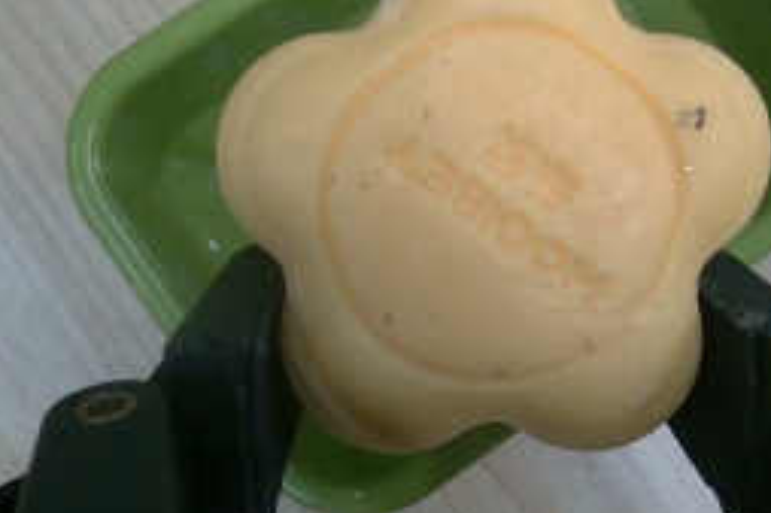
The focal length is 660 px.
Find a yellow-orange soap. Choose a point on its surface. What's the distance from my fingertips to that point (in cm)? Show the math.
Where the fingertips would meet: pixel (491, 302), depth ≈ 11.2 cm
Yellow-orange soap: pixel (496, 153), depth ≈ 6.7 cm
Forward = object depth - fingertip depth = 6.7 - 11.2 = -4.5 cm
Right of the fingertips ≈ -0.3 cm
Down from the fingertips ≈ -1.8 cm
Distance = sqrt(forward^2 + right^2 + down^2) = sqrt((-4.5)^2 + (-0.3)^2 + (-1.8)^2) = 4.9 cm
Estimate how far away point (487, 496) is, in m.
0.15
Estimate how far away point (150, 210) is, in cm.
11.1
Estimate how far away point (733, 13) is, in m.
0.12
